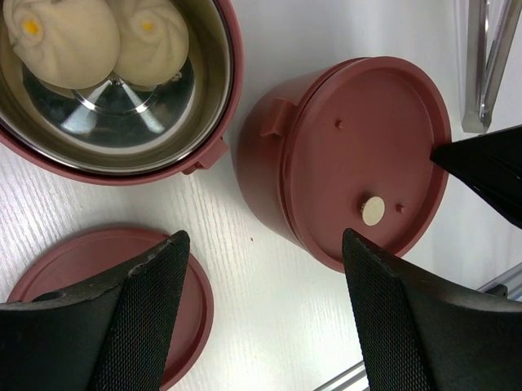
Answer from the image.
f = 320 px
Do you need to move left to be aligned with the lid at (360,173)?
no
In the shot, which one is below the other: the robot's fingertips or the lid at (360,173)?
In the shot, the robot's fingertips are below the lid at (360,173).
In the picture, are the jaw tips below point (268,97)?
Yes.
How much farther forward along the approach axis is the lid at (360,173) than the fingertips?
71 millimetres in the pointing direction.
